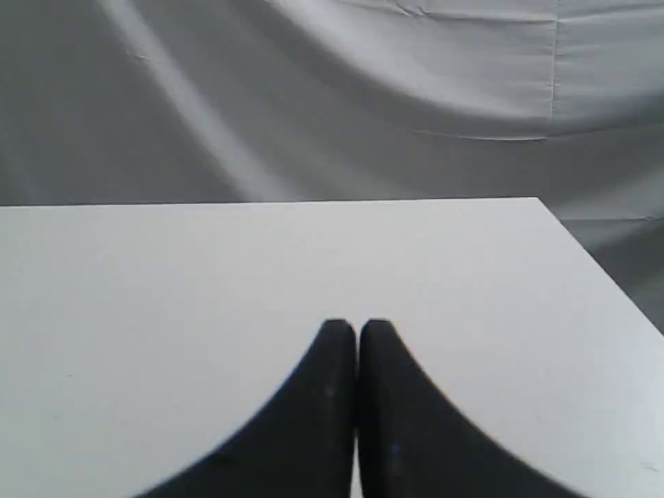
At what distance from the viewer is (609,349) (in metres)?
0.47

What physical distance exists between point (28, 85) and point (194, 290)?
568 mm

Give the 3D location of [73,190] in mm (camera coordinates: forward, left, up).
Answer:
(985, 404, 92)

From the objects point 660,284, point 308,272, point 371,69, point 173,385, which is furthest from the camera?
point 660,284

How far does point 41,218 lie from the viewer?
0.63m

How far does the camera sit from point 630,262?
3.871ft

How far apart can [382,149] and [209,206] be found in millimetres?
396

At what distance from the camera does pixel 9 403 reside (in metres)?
0.40

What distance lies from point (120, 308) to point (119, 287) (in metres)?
0.03

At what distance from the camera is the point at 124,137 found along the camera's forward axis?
0.94 meters

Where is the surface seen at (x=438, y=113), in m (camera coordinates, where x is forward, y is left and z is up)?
(0.966, -0.168, 0.214)

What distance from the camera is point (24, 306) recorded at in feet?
1.60

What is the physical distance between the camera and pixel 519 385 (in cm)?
43.1

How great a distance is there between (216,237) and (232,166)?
1.222 ft

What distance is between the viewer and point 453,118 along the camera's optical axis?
0.97 metres

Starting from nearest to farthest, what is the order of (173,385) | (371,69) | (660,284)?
(173,385)
(371,69)
(660,284)

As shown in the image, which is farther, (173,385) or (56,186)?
(56,186)

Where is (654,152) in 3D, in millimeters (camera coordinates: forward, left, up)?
(1059, -560, 168)

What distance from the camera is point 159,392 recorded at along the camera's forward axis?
1.345 ft

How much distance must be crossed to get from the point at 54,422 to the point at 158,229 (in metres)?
0.27

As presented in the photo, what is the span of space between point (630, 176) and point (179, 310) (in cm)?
88.9

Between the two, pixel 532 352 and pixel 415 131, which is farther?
pixel 415 131

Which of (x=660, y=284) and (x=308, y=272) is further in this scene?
(x=660, y=284)
